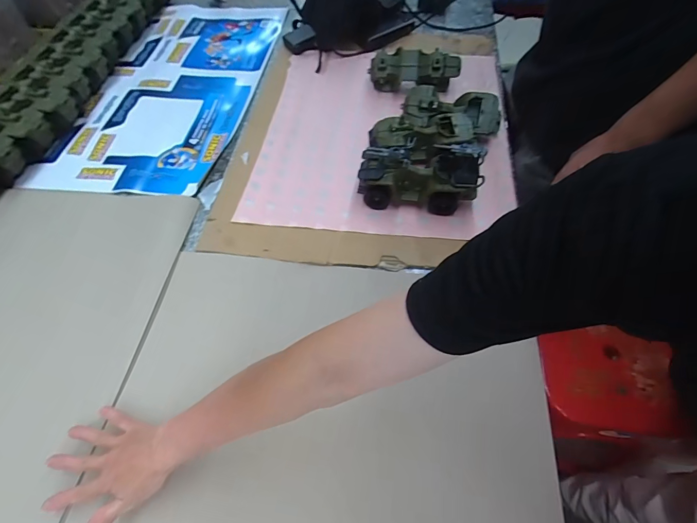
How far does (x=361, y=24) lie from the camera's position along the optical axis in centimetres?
98.1

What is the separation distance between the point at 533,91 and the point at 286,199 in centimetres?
46.0

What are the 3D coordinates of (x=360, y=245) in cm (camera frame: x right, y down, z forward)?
(2.0, -2.7, 60.6)

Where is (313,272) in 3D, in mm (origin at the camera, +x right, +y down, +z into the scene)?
(-58, 18, 593)

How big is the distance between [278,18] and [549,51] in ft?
2.415

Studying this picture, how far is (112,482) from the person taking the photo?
16.17 inches

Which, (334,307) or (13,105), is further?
(13,105)

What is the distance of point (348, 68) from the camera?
864mm

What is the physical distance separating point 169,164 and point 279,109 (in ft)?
0.819

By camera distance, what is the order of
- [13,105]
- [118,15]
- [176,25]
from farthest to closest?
[176,25], [118,15], [13,105]

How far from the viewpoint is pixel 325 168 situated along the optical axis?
2.260 ft

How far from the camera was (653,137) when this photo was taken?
46.0 centimetres

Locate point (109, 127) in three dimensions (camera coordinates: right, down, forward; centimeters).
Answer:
(-51.1, -28.6, 77.7)

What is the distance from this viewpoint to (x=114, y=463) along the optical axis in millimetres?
417

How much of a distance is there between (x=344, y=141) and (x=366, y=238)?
0.805 feet

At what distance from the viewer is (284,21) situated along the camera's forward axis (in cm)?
96.4

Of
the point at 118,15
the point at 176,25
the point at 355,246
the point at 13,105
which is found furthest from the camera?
the point at 176,25

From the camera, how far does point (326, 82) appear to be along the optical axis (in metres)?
0.823

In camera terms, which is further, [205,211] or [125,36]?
[125,36]

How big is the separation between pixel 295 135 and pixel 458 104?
1.072 feet

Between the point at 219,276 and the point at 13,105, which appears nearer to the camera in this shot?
the point at 219,276

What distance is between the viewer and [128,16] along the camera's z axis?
90.3 cm

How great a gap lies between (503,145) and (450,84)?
205 mm
